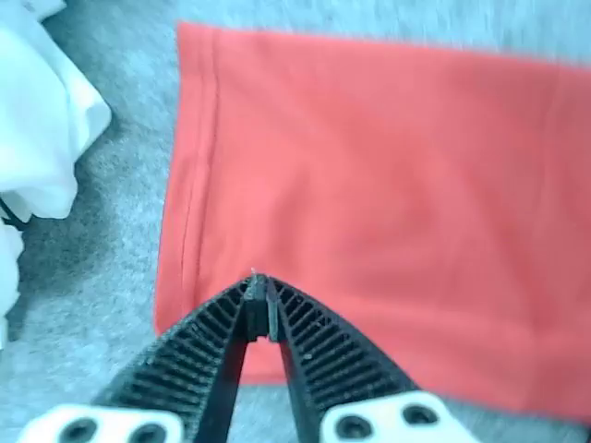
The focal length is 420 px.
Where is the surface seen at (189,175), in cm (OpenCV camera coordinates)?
(-4.3, -1.9, 19.0)

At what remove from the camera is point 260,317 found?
0.377ft

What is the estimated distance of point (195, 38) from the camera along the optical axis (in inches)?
7.49

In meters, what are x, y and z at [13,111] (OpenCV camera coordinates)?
(-0.094, -0.037, 0.146)

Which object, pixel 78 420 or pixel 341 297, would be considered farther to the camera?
pixel 341 297

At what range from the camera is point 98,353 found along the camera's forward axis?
18.8 centimetres

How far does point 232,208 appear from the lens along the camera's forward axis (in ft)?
0.621

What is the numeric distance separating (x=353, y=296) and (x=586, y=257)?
106 mm

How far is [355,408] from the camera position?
0.245ft

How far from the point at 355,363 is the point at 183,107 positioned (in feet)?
0.468

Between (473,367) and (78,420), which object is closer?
(78,420)

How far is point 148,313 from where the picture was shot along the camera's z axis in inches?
7.41

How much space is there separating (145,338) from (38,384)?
0.052 m

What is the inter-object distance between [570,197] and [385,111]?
0.092 meters

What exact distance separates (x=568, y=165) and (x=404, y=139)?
0.246ft

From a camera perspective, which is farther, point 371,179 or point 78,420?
point 371,179

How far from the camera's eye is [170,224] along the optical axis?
18.9 cm

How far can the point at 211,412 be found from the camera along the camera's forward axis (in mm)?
83

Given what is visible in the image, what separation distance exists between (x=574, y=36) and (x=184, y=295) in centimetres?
21.3

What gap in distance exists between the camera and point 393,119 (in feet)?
0.622

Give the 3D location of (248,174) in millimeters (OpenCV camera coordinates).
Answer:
(-16, -19, 190)
